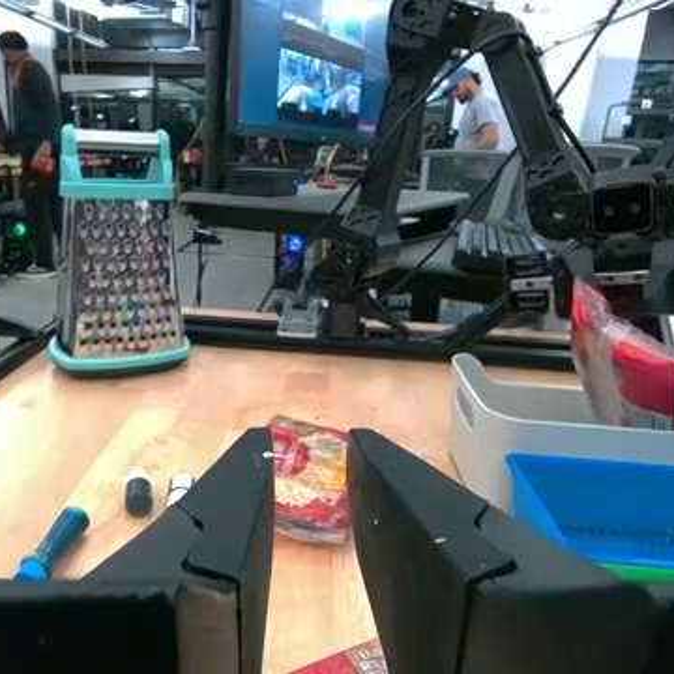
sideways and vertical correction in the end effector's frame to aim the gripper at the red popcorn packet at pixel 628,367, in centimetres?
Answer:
24.4 right / 10.0 down
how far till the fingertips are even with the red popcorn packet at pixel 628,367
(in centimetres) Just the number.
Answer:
28.3
